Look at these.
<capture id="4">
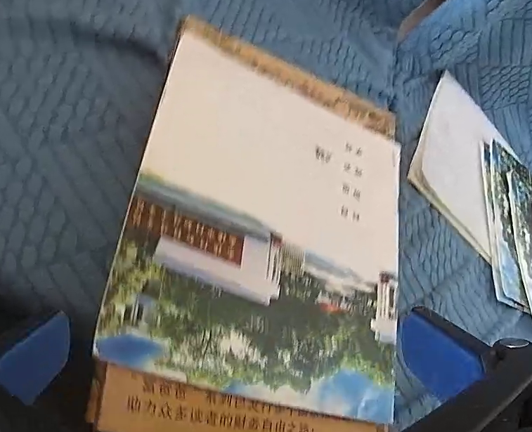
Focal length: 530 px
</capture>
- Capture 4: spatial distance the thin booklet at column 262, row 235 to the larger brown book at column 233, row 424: 0.101 m
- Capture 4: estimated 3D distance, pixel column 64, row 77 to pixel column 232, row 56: 0.111 m
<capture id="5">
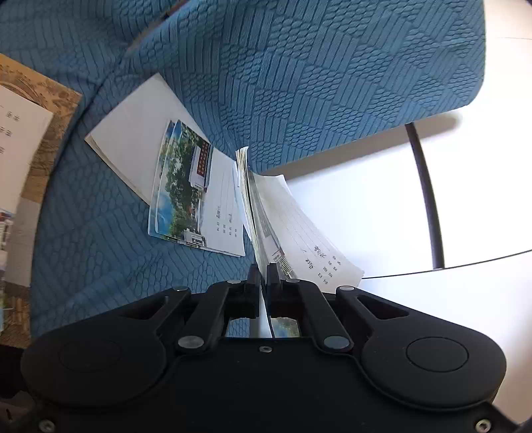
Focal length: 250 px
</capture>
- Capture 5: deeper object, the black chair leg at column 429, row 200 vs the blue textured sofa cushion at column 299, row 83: the black chair leg
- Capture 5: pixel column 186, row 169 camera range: 0.350 m
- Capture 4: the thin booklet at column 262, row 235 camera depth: 0.278 m
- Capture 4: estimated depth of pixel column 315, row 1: 0.440 m
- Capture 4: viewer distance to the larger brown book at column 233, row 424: 0.228 m
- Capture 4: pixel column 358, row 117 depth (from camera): 0.383 m
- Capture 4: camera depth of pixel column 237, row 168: 0.285 m
